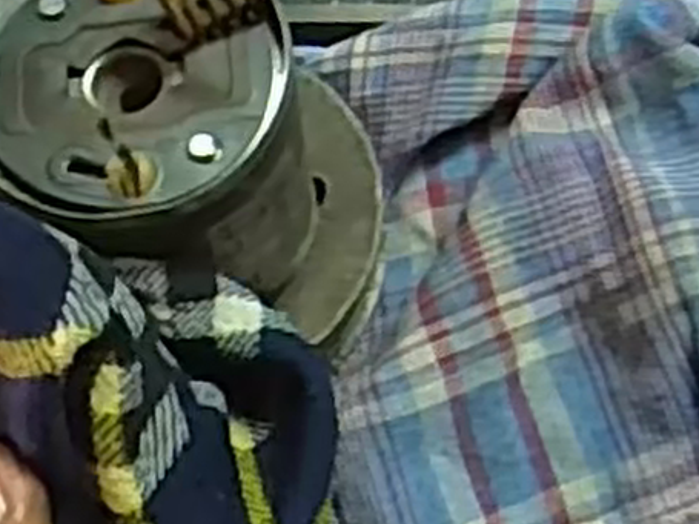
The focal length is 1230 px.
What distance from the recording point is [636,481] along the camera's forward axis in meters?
0.22

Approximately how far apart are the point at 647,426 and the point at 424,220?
0.194 ft

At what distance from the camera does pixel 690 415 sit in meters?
0.22

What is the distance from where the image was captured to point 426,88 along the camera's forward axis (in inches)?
9.66

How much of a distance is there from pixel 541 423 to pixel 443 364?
21 mm

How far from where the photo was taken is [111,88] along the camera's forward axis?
0.19 m

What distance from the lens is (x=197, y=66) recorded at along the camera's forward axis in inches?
7.22

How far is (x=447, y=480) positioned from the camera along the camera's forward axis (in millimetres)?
223

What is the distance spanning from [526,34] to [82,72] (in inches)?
3.84

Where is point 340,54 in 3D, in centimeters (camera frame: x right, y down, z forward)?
(-0.2, -4.3, 25.2)

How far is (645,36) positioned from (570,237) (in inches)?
1.62

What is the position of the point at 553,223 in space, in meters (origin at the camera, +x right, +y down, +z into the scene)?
(0.039, -0.008, 0.232)

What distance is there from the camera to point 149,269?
0.18 m

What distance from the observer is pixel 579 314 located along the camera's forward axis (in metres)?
0.23

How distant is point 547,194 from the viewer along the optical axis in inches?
9.13

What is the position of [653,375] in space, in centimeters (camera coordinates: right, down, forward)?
(5.4, 2.0, 22.1)
